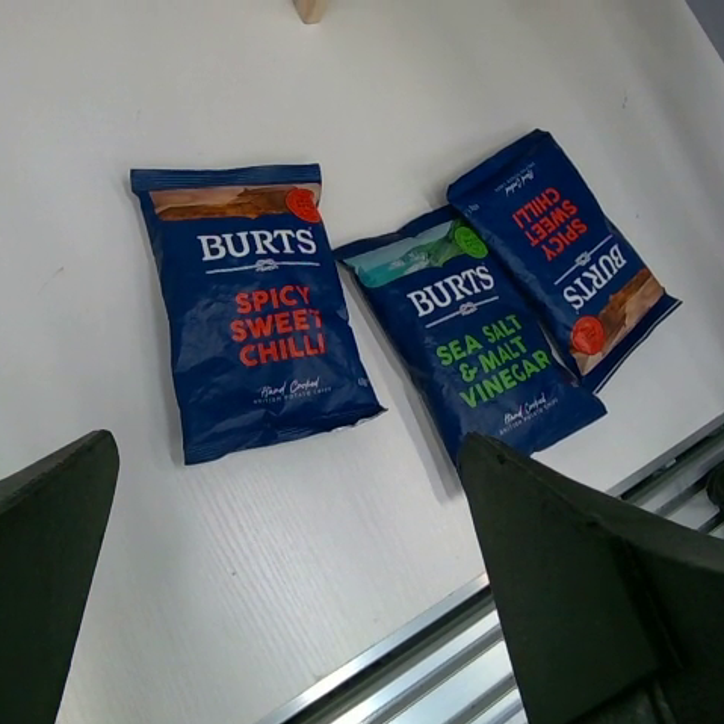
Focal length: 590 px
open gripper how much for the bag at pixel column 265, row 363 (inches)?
4.5 in
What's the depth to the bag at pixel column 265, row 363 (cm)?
36.5 cm
